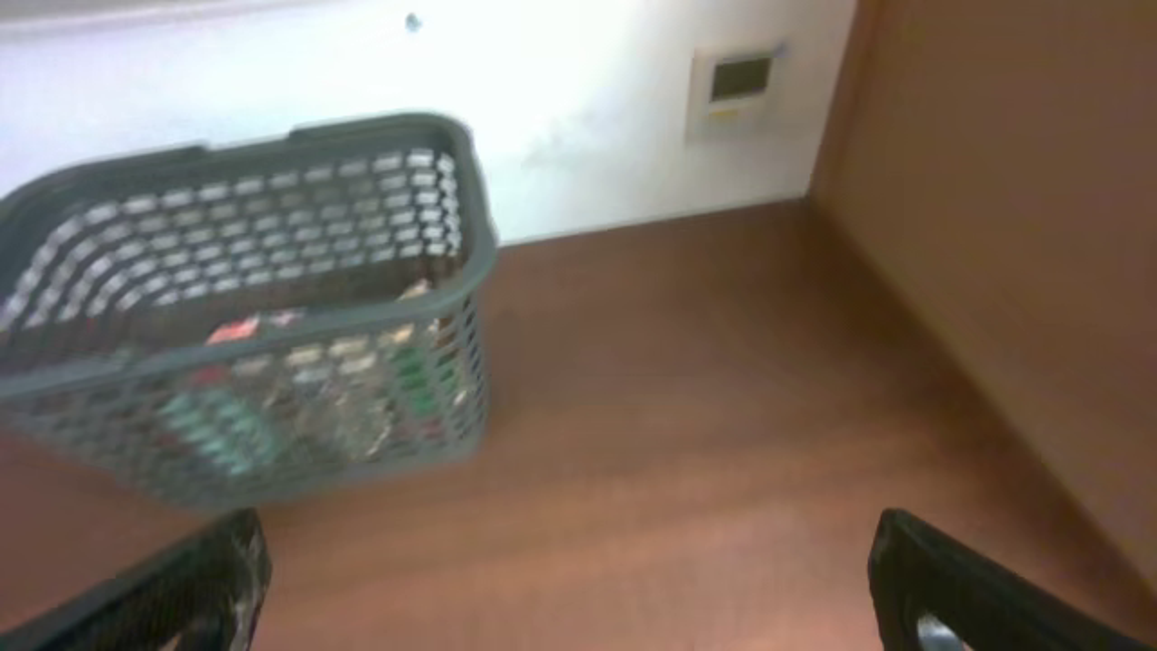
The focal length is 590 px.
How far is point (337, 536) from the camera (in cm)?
59.3
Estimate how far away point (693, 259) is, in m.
0.864
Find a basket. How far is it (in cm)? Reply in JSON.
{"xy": [243, 364], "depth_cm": 43.4}
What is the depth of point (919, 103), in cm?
71.4
